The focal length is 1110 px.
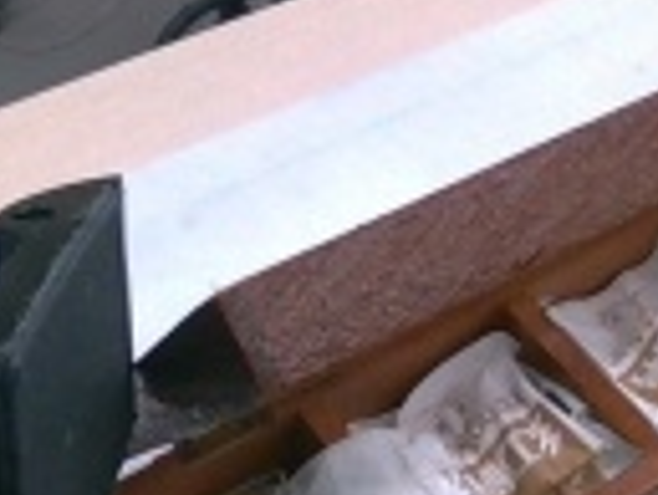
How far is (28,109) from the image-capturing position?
0.444 m

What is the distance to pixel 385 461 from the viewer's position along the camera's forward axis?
258 mm

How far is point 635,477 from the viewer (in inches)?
10.23

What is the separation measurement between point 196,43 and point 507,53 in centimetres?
13.1

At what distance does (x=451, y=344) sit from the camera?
0.949 ft

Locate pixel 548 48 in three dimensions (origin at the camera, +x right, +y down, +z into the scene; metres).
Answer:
(0.088, -0.080, 0.447)

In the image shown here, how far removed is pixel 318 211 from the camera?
1.265ft

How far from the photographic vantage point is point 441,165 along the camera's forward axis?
0.404 meters

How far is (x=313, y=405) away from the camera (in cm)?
26.9

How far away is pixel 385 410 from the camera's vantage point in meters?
0.286

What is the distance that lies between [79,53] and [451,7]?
3.584 ft

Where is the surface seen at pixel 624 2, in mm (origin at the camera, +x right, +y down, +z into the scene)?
(125, -103, 469)

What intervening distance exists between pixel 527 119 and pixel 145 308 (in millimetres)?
163

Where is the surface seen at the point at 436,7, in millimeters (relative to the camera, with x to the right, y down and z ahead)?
(47, -105, 487)

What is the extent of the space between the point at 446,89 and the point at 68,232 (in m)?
0.347

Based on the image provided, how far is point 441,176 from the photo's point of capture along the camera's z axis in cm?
40.2
